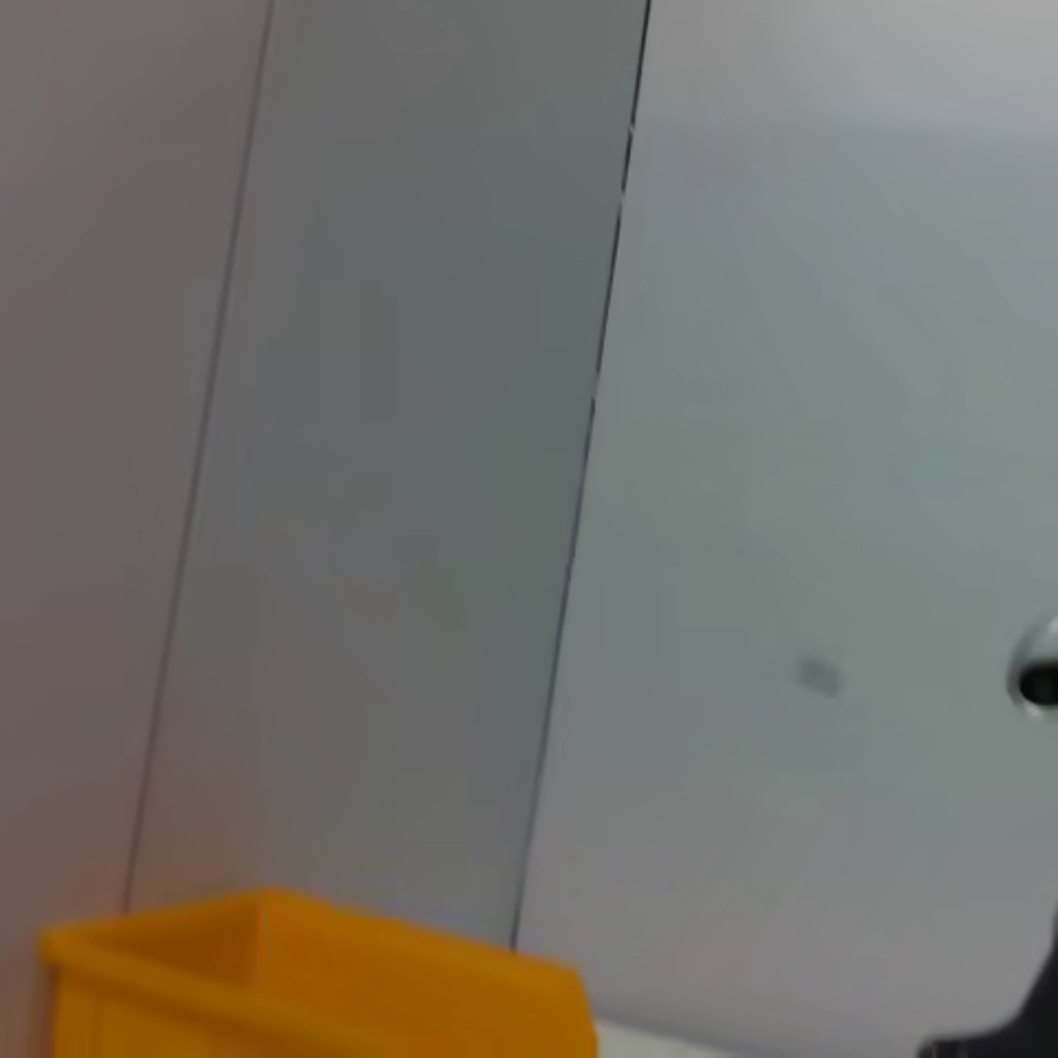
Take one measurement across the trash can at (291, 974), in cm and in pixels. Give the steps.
Actual size ≈ 22.3 cm
Edges: (49, 974), (576, 974)
Apparent size = 576 − 49 = 527 px
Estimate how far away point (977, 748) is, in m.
0.900
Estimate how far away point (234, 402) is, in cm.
64.2
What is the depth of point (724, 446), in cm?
97.0
